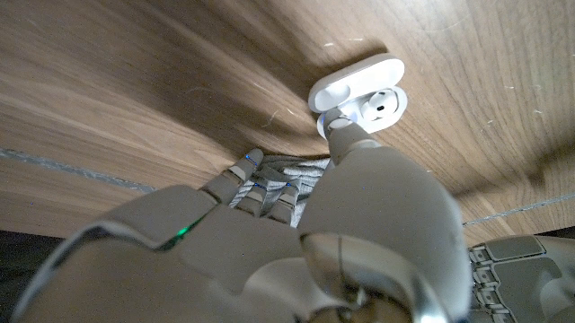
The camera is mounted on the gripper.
depth of the spot at pixel <305, 119>: 6.0 inches.
3D dist the spot at pixel <129, 42> to the cloth near <301, 175>: 5.6 inches.
the cloth near <301, 175> distance to camera: 7.4 inches.
farther one between the spot at pixel <112, 91> and the spot at pixel <216, 170>: The spot at pixel <216, 170>.
the spot at pixel <305, 119> ↔ the spot at pixel <204, 245> distance: 4.5 inches.
closest to lens, the spot at pixel <378, 21> or the spot at pixel <204, 245>: The spot at pixel <204, 245>.
estimated depth of the spot at pixel <129, 42>: 4.3 inches.
Euclidean distance the spot at pixel <378, 21> to the spot at pixel <112, 91>: 6.6 inches.
